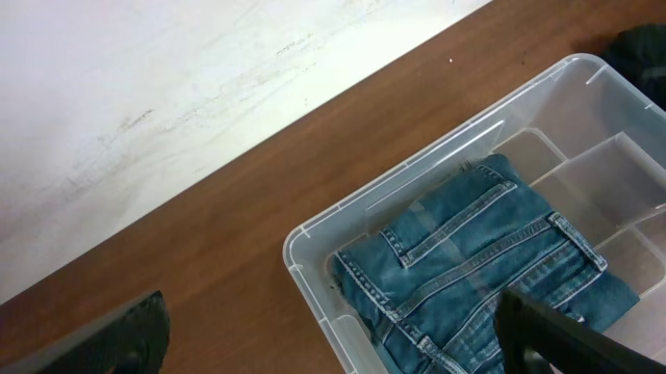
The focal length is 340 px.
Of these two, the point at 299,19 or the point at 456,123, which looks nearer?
the point at 299,19

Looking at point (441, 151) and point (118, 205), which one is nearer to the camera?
point (441, 151)

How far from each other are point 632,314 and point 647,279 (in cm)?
4.6

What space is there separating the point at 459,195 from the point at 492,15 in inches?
14.51

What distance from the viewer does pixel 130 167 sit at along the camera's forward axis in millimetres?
425

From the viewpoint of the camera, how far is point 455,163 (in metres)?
0.400

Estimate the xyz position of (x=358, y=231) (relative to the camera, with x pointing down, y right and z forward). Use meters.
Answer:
(0.054, 0.032, 0.424)

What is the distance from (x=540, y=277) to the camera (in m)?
0.322

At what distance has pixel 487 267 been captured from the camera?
0.337 m

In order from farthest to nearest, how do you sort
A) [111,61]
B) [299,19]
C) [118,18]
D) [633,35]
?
[633,35], [299,19], [111,61], [118,18]

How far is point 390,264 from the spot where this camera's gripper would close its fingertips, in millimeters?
261

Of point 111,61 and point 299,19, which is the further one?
point 299,19

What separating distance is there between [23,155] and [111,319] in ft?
1.217

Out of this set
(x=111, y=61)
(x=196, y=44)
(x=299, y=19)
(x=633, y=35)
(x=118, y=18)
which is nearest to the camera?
(x=118, y=18)

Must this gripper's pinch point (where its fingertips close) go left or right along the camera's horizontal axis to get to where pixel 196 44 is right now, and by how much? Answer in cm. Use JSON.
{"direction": "left", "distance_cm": 13.6}

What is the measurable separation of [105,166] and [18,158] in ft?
0.262

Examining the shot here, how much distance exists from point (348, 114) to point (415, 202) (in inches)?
8.34

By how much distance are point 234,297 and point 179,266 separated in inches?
3.89

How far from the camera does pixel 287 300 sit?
45.4cm

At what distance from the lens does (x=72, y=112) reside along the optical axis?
1.061 feet

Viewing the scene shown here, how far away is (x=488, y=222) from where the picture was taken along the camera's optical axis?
1.129 ft

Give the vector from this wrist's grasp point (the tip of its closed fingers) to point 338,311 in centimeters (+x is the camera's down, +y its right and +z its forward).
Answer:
(8.9, 0.6, 24.1)

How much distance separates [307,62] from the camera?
1.454 feet

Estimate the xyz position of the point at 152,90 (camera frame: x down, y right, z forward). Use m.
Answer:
(-0.102, -0.190, 0.352)

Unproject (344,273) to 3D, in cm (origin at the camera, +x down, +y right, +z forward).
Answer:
(9.2, 1.3, 36.0)

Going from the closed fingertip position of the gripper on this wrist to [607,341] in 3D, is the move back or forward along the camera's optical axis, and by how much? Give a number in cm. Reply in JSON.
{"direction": "back", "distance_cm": 3.2}

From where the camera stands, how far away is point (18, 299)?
509mm
